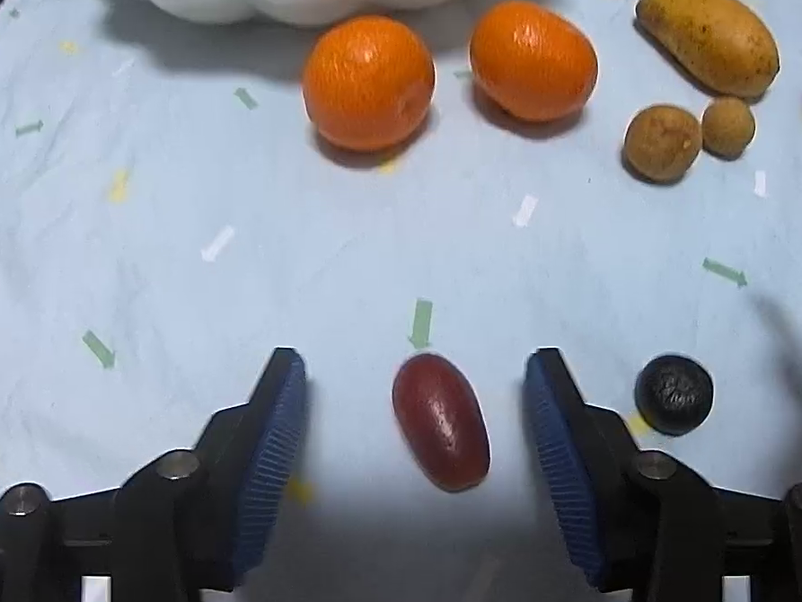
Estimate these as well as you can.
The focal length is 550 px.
Question: Which direction, as seen by the camera, would carry the dark red grape located at (438, 431) toward the mango rather than away from it: left or right?
Answer: right

Question: If I pad the canvas so the small black round fruit located at (673, 396) ends up centred, which side needs no padding, left or right?
Answer: left

Question: If a point cloud filter discards everything nearer than a cutoff distance, which of the mango or the small black round fruit located at (673, 396) could survive while the other is cut?
Answer: the mango

Question: Relative to the mango, is the camera's pointing error a leftward one?
Answer: yes

Question: To crop away whatever lies beyond the dark red grape located at (438, 431), on the side opposite the small black round fruit located at (673, 396), which edge of the image would you trim, left or right?
Answer: left

Question: If an editor dragged the two together until they overlapped, respecting occlusion by depth, which of the mango or the small black round fruit located at (673, 396) would get covered?
Answer: the mango

